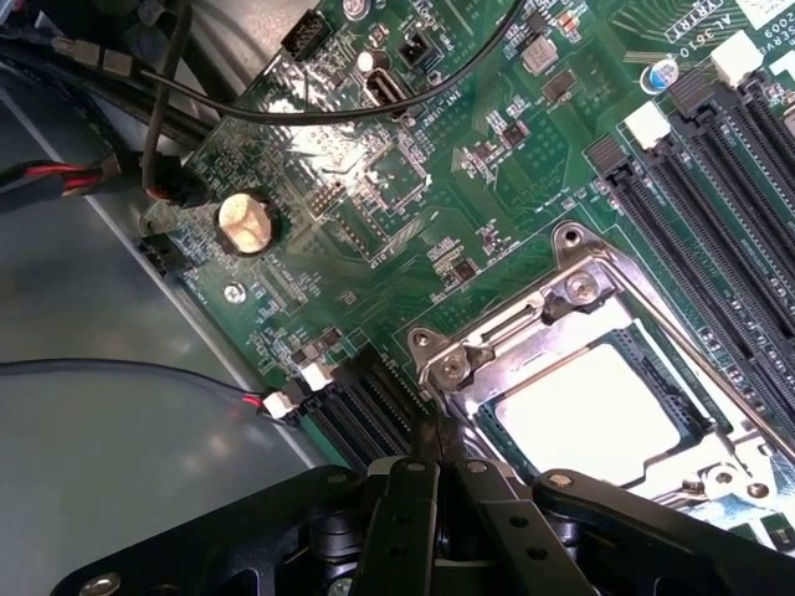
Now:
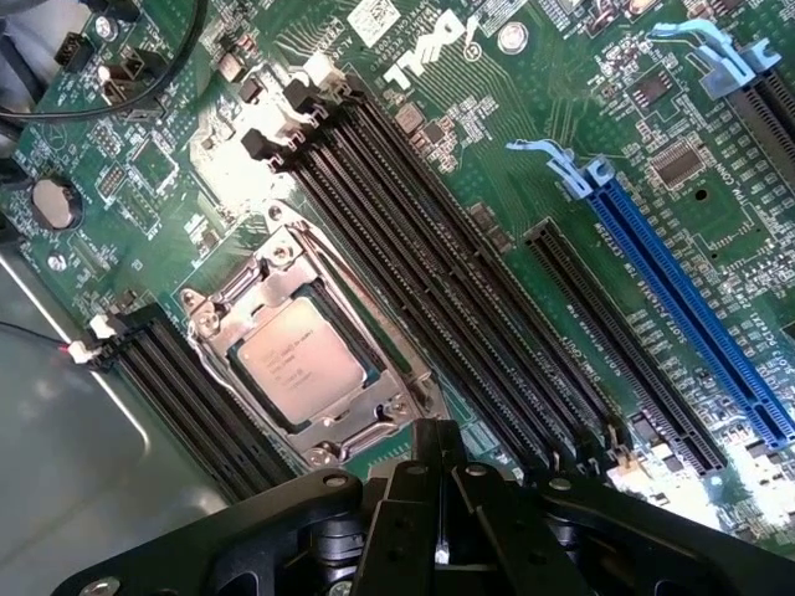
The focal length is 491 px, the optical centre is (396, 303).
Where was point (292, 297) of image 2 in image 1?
[590, 344]
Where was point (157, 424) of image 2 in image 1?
hidden
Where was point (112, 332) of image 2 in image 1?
[328, 382]
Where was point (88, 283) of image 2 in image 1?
[274, 318]
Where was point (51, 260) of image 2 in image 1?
[228, 290]
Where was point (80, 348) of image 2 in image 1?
[280, 401]
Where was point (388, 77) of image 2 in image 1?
[777, 68]
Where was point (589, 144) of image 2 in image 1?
out of view
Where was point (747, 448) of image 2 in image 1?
out of view
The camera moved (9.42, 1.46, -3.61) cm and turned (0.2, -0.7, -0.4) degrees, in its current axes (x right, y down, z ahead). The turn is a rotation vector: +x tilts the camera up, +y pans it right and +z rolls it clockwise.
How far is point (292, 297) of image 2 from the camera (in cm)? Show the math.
Same point in image 1: (590, 344)
Lens distortion: small
With the camera's turn undone = (590, 344) rotated by (-0.2, 0.7, 0.4) degrees = (597, 347)
Shift in x = 597 - 292 = 305 px
Pixels from centre = 597 - 396 = 201 px
Depth = (focal length * move right - pixels from centre * move ahead) / shift = (491 * 9.42 - 201 * (-3.61)) / 305 = (4625.22 - (-725.61)) / 305 = 5350.83 / 305 = 17.5 cm
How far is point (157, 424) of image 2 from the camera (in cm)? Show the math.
Same point in image 1: hidden, so can't triangulate
Estimated depth ~ 22.8 cm
